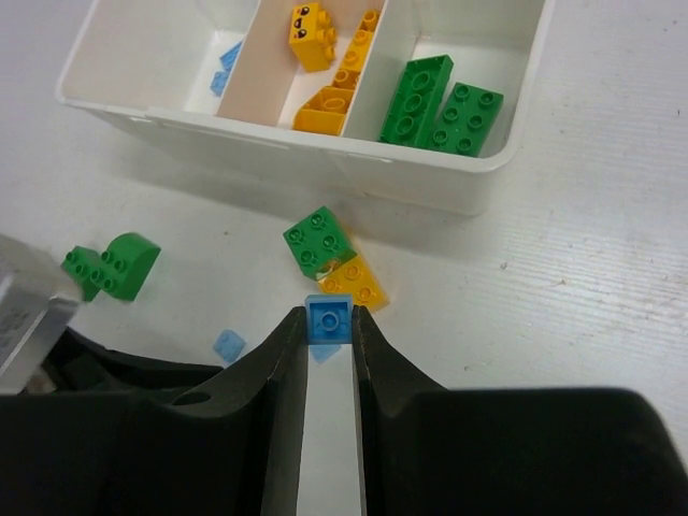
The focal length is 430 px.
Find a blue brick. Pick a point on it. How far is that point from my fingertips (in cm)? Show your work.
Where the fingertips would meet: pixel (331, 316), depth ≈ 14.9 cm
Blue brick: pixel (328, 312), depth ≈ 14.3 cm
Ahead = object depth - fingertip depth = 14.3 - 14.9 = -0.6 cm
Right of the fingertips ≈ -0.1 cm
Down from the fingertips ≈ -0.2 cm
Straight-line distance = √(ahead² + right² + down²) = √((-0.6)² + (-0.1)² + (-0.2)²) = 0.6 cm
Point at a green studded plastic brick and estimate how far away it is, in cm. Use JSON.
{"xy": [416, 101], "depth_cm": 27.3}
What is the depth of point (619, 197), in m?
0.24
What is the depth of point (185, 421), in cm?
4.3
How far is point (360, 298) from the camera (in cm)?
25.0
